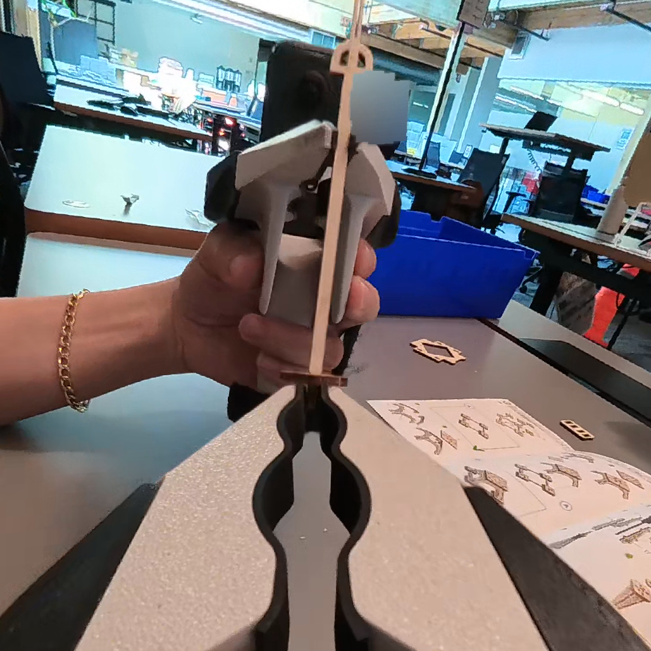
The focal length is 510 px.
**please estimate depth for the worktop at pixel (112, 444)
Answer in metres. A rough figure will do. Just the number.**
0.30

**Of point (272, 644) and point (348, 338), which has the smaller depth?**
point (272, 644)

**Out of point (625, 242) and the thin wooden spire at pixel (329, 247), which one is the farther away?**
point (625, 242)

